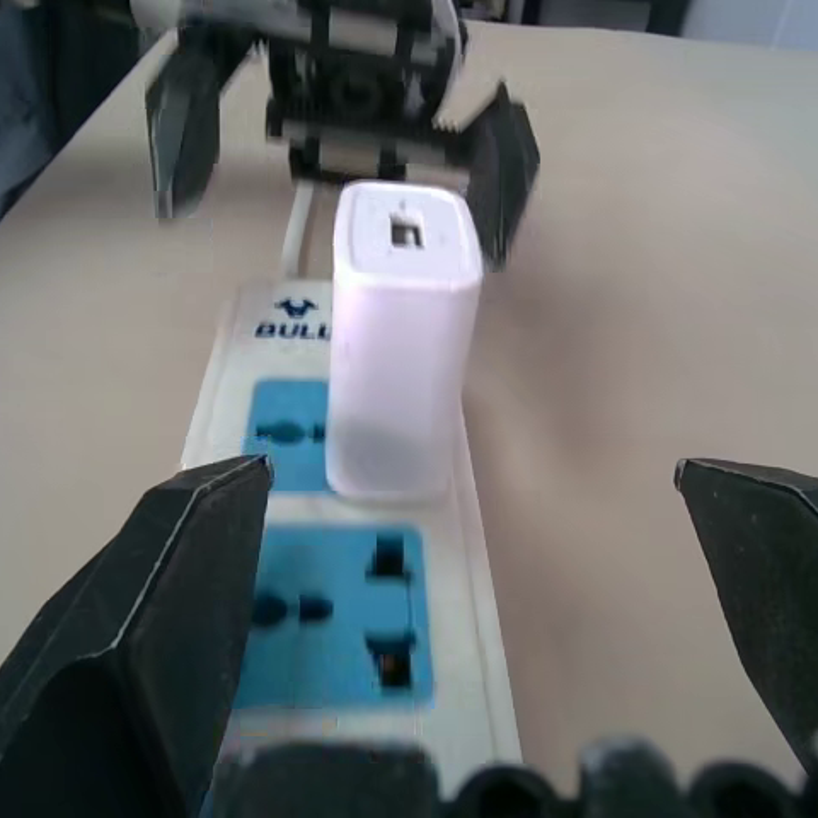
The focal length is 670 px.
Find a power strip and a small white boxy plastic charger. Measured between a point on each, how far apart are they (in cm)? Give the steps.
Power strip: pixel (443, 702), depth: about 10.1 cm
Small white boxy plastic charger: pixel (406, 247), depth: about 11.1 cm
Offset across the image: about 7.1 cm
Depth offset = 11.1 - 10.1 = 1.0 cm
Total distance = sqrt(offset across the image^2 + depth offset^2) = sqrt(7.1^2 + 1.0^2) = 7.2 cm
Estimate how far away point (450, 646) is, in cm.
10.7
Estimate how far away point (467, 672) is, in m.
0.105
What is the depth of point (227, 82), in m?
0.183
